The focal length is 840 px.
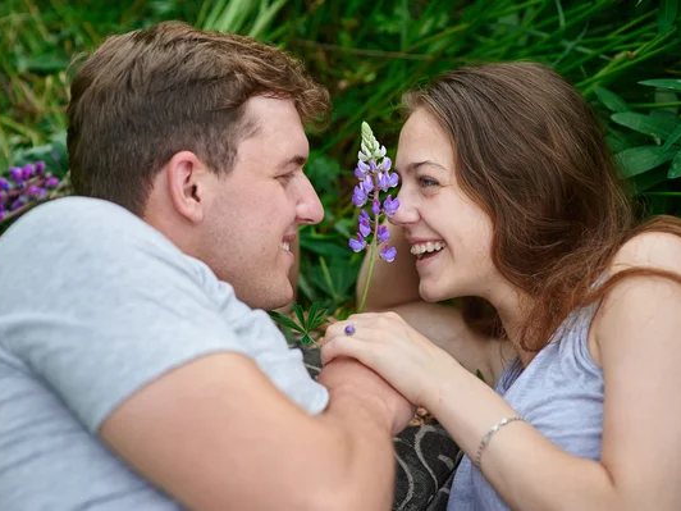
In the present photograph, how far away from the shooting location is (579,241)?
77.1 inches

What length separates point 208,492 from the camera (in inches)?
45.1

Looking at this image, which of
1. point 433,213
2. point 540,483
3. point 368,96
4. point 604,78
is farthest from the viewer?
point 368,96

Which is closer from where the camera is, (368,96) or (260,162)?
(260,162)

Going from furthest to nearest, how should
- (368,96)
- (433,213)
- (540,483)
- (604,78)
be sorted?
(368,96)
(604,78)
(433,213)
(540,483)

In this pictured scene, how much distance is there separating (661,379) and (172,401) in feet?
2.78

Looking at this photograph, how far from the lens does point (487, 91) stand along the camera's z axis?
201 cm

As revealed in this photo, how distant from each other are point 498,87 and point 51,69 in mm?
2241

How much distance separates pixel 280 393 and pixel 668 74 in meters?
1.75

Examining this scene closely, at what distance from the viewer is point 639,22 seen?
2539 millimetres

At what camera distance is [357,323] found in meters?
1.67

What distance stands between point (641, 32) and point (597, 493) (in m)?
1.47

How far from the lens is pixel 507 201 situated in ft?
6.35

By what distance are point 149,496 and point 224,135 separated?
2.28 feet

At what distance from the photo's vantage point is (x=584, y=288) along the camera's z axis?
5.74 feet

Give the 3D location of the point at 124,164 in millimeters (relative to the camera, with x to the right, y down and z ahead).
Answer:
(-412, -174, 1604)

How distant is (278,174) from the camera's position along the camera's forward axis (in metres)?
1.69

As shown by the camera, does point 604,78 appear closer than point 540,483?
No

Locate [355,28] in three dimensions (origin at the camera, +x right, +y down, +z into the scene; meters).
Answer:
(0.06, -0.95, 3.53)

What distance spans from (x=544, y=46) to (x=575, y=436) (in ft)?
4.38

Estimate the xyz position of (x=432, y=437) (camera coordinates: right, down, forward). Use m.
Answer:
(0.23, 0.45, 2.10)

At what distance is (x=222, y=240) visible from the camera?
1628mm

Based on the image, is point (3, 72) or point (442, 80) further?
point (3, 72)
